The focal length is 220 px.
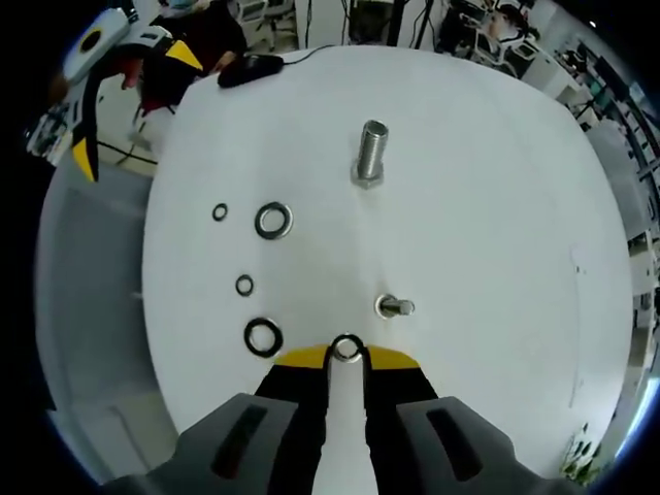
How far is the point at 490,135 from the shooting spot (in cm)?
22.0

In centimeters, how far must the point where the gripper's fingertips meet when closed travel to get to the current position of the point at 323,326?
4.6

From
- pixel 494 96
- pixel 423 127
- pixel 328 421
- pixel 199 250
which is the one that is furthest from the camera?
pixel 494 96

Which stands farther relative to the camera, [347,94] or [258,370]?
[347,94]

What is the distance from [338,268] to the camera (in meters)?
0.18

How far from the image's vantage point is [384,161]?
0.20 meters

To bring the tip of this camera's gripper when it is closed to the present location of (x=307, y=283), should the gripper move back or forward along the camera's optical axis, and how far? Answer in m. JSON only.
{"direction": "forward", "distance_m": 0.051}

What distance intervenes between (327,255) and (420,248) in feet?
0.27

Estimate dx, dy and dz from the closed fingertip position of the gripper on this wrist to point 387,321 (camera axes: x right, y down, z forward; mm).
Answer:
(36, -5, 43)

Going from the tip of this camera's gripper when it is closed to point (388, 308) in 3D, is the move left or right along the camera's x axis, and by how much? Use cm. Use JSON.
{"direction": "right", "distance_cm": 3.3}

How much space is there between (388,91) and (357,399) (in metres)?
0.35

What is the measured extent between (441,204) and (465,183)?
47mm

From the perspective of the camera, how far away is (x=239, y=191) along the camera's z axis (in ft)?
0.64

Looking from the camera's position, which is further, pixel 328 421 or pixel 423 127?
pixel 423 127

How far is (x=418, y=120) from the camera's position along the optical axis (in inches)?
8.65

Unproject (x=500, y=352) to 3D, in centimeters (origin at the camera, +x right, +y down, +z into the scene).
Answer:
(16.5, 10.1, 15.8)

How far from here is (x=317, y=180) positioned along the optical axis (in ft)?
0.65

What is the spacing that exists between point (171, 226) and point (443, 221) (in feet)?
0.93

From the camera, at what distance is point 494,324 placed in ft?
0.54

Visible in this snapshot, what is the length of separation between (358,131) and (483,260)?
0.19 meters

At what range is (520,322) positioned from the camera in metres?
0.17

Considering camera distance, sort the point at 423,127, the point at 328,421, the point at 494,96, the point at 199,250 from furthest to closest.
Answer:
1. the point at 494,96
2. the point at 423,127
3. the point at 199,250
4. the point at 328,421

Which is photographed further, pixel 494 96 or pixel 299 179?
pixel 494 96

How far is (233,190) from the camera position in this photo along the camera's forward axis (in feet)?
0.65

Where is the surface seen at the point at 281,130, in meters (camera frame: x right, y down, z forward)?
(-0.064, -0.137, 0.214)

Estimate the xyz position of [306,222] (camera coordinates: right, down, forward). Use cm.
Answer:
(-2.7, -2.6, 18.8)

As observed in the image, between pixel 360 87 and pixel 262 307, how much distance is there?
29.2 cm
